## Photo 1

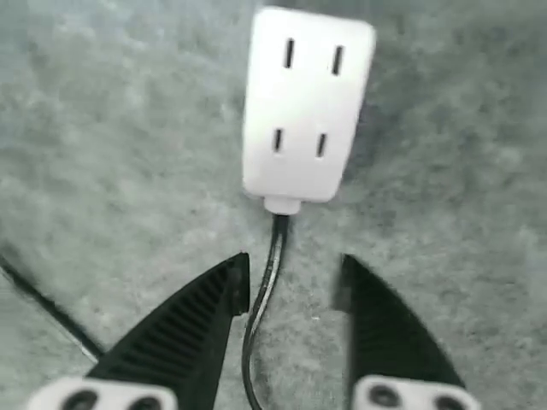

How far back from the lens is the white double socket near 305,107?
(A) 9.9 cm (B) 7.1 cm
A
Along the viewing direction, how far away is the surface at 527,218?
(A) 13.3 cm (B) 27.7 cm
A
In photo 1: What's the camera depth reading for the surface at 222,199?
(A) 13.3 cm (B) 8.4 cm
A
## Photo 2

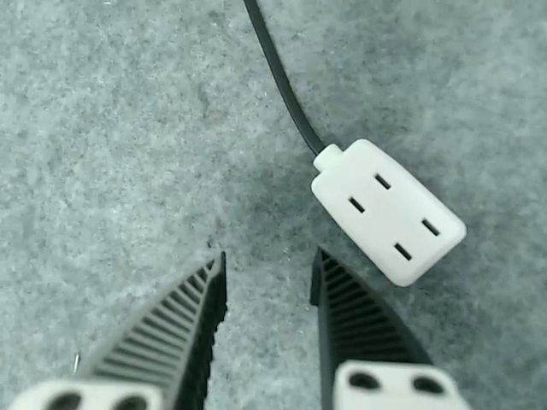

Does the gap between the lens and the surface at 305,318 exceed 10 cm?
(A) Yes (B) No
A
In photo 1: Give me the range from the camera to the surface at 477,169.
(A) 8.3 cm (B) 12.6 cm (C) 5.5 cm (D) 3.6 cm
B
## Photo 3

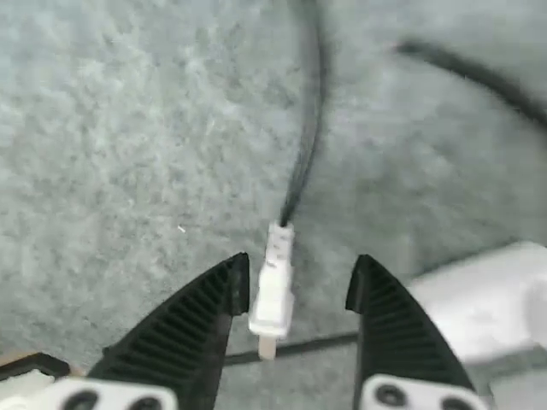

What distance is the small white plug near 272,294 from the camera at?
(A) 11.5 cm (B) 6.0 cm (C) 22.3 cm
A
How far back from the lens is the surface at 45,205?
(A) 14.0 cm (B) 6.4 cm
A
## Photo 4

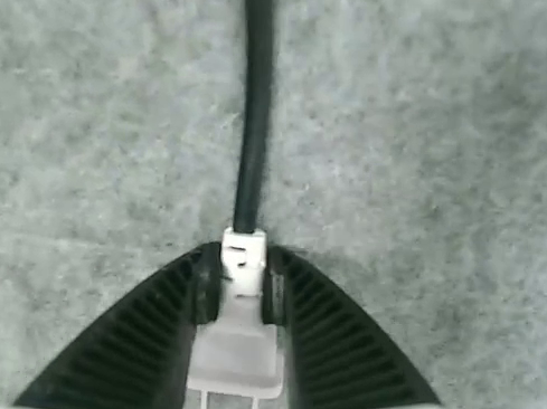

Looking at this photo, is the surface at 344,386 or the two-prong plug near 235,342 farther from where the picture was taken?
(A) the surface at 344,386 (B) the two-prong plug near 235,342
B
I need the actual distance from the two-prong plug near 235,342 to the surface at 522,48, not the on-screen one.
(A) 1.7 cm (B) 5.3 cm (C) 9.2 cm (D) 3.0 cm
C
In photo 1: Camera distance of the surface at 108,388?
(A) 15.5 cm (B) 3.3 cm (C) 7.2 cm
C
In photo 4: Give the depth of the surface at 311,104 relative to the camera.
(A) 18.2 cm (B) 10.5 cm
B
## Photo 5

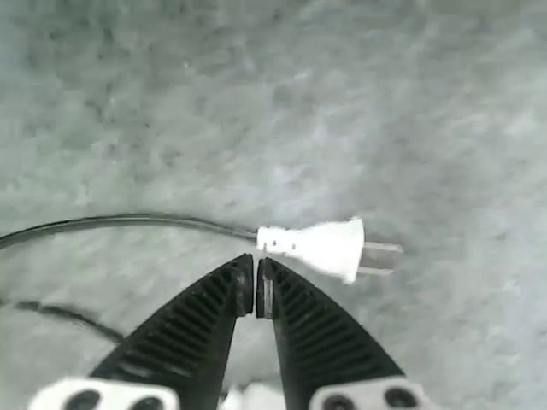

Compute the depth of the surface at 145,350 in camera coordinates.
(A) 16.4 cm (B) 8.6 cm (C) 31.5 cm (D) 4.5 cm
B
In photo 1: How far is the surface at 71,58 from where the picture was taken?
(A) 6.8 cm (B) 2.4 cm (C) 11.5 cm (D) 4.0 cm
C
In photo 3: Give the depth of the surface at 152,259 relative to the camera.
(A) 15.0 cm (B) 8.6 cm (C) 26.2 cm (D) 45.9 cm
A
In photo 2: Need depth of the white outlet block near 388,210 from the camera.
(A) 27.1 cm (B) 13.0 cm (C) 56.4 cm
B
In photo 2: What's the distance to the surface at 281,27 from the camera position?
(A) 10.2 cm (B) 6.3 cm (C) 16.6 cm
C
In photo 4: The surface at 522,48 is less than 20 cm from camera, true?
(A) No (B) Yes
B
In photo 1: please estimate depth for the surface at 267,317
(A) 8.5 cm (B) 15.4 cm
B
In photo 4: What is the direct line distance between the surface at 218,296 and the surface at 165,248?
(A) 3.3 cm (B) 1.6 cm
B
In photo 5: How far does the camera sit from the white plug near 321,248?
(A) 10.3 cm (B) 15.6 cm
B
